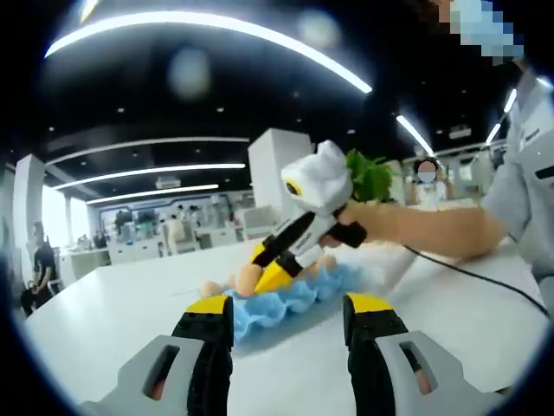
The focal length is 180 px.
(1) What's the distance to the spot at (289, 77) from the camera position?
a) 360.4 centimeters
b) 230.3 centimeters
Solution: b
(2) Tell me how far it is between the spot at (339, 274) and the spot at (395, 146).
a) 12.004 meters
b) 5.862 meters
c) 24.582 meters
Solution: b
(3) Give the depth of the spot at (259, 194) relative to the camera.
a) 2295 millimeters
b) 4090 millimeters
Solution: b
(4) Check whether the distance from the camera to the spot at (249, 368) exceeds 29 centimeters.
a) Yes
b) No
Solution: b
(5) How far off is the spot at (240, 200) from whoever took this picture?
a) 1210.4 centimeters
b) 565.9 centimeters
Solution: b
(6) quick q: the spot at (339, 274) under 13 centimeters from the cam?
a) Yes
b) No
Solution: b
